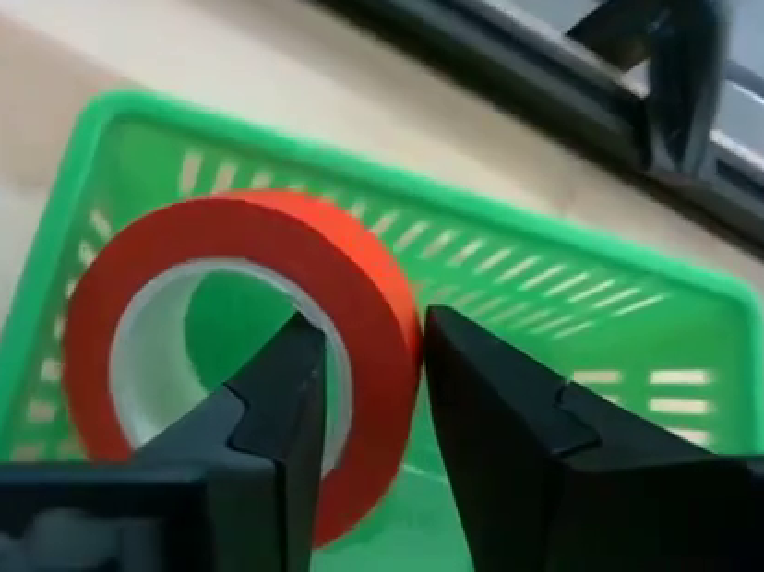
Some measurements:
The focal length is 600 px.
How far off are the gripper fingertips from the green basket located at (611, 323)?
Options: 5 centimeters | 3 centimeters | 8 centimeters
8 centimeters
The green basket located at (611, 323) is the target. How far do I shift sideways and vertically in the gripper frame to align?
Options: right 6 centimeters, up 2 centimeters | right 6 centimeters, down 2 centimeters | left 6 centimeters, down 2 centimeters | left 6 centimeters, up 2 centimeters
right 6 centimeters, down 2 centimeters
